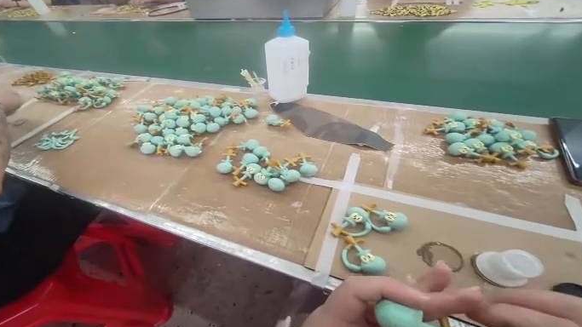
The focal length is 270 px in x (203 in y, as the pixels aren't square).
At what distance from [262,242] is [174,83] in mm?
559

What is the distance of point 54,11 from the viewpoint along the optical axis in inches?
58.67

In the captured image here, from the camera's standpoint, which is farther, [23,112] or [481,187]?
[23,112]

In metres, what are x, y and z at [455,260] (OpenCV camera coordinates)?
(0.172, 0.135, 0.329)

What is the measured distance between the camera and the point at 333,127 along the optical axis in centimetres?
49.0

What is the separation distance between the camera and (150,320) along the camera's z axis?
85.7 centimetres

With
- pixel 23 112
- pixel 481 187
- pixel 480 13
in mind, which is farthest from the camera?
pixel 480 13

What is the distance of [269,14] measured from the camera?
991 mm

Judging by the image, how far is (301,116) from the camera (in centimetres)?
52.2

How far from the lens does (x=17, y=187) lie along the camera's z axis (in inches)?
17.08

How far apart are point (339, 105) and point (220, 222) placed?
0.362 metres

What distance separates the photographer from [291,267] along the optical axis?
32.2 centimetres

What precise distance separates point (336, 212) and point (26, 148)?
62.9 centimetres

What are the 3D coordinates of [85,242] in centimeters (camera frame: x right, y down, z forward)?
(-69.7, 35.5, 86.0)

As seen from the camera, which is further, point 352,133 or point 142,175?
point 352,133

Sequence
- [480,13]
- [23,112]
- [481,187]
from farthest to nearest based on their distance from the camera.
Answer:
[480,13] → [23,112] → [481,187]

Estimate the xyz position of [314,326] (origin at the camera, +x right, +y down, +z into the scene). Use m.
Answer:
(0.013, 0.136, 0.189)

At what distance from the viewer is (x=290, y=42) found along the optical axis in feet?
1.477

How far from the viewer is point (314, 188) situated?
396mm

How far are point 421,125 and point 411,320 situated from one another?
41.5 cm

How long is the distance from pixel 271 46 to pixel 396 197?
1.241 ft

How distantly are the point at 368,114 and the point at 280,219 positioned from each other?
307 millimetres

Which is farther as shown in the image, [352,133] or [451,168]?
[352,133]
